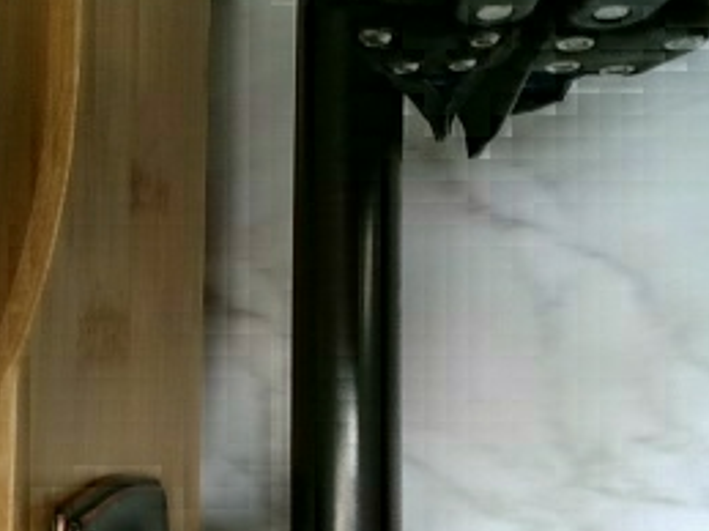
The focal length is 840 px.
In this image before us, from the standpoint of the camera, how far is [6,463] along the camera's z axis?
0.442 feet

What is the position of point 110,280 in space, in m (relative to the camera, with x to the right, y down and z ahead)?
(-0.050, 0.003, 0.169)

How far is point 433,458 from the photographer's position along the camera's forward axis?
0.255 metres

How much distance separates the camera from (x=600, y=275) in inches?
9.98

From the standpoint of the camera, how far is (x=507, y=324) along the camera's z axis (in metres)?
0.256

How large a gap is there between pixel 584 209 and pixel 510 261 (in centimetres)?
2.6

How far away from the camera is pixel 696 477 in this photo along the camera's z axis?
9.66 inches

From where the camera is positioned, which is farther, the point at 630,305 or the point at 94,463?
the point at 630,305

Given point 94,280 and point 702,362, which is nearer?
point 94,280

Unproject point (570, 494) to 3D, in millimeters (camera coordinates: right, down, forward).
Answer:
(62, 66, 249)

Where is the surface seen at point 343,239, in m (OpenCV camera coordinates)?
(-0.002, -0.004, 0.143)

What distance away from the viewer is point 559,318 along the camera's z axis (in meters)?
0.254

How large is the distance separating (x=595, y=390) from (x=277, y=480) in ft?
0.321

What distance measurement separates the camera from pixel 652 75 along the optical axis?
256 mm

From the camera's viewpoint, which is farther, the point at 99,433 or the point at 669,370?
the point at 669,370

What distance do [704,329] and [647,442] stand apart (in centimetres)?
3.6

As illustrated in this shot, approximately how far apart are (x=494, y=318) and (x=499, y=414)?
0.028 m

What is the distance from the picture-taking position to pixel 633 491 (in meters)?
0.247

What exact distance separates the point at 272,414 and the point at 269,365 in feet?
0.050

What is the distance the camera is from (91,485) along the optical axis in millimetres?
159

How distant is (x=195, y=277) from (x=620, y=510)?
138mm
